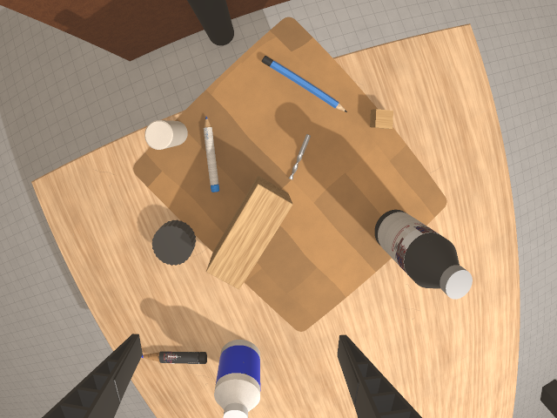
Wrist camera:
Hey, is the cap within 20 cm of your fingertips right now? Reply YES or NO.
NO

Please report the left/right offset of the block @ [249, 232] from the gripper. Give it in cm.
right by 0.2

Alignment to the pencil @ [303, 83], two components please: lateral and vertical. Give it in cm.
right by 6.8 / up by 17.1

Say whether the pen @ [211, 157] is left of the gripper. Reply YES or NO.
YES

